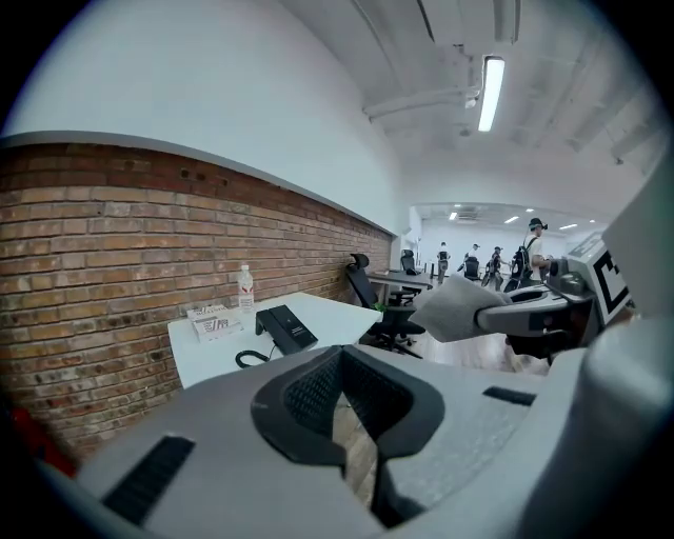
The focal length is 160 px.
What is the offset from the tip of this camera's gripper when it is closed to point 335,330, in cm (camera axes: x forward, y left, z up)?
(49.6, 1.9, -19.2)

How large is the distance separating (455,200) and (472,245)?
10.506ft

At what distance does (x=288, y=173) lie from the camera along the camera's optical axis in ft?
2.53

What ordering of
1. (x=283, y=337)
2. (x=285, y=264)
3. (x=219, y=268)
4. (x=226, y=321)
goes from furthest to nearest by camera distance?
(x=285, y=264), (x=219, y=268), (x=226, y=321), (x=283, y=337)

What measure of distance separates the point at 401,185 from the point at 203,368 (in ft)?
12.10

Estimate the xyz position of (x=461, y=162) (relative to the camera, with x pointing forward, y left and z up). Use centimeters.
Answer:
(214.2, -224.8, 192.7)

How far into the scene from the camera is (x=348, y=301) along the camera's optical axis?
5.805ft

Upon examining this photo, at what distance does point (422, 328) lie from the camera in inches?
48.74

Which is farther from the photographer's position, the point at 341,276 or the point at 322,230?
the point at 341,276

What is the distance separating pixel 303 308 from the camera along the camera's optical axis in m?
0.81

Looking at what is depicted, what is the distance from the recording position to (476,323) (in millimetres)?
150

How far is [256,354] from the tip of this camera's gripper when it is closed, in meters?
0.42

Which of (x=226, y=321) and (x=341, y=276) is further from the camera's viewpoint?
(x=341, y=276)

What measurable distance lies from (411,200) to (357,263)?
7.401 feet

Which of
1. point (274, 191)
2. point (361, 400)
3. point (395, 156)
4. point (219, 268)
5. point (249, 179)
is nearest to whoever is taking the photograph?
point (361, 400)

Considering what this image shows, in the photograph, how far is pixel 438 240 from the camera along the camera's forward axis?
5058mm

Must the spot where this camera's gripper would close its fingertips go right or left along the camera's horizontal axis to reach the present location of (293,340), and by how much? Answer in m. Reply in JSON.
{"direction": "left", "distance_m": 0.142}

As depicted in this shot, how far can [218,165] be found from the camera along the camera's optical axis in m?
0.57

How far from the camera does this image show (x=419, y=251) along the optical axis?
5.17 m

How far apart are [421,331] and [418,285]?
0.61 meters

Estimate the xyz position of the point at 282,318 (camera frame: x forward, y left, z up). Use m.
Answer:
(0.505, 0.186, -0.169)

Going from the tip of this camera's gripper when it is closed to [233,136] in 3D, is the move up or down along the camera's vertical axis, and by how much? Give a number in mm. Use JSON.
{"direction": "up", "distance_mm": 618}

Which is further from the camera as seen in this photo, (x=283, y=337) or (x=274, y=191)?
(x=274, y=191)

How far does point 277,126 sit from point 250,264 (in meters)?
0.77

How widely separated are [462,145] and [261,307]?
373.1cm

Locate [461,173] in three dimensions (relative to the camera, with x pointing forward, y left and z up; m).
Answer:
(2.182, -2.223, 1.716)

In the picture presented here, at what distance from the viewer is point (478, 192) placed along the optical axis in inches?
81.38
